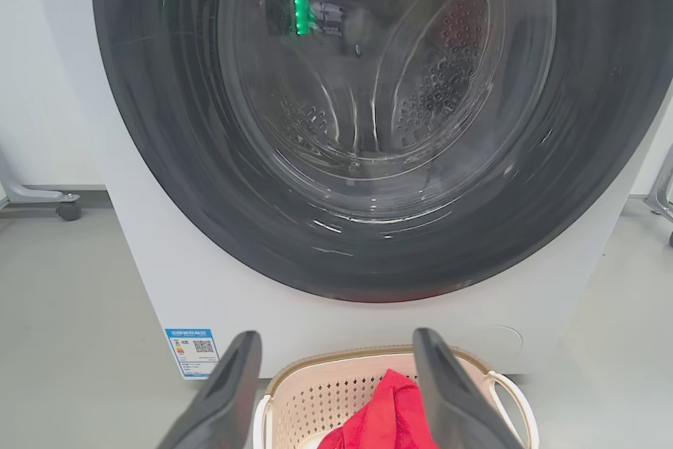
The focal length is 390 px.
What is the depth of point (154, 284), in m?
0.49
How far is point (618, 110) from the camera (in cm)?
32.5
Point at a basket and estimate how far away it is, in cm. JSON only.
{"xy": [321, 389], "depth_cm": 50.0}
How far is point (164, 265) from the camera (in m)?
0.47
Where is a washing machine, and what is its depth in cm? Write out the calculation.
Location: (364, 146)
Endpoints: (106, 185), (631, 185)
Apparent size = 631 - 106 = 525 px
Actual size ~ 55.6 cm
Depth = focal length * actual size / apparent size = 390 * 55.6 / 525 = 41.3 cm
